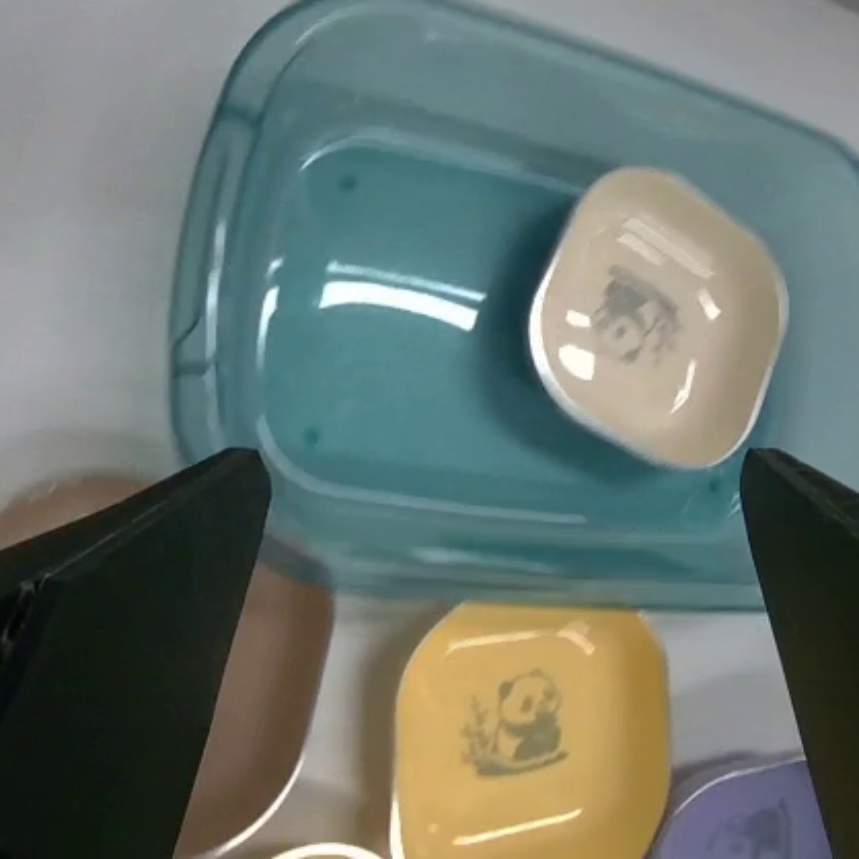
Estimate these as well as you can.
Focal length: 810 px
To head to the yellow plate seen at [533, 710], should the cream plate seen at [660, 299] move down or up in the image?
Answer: Down
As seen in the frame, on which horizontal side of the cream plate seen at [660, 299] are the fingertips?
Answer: Left
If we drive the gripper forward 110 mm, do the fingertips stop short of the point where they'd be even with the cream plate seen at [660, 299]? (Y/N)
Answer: Y
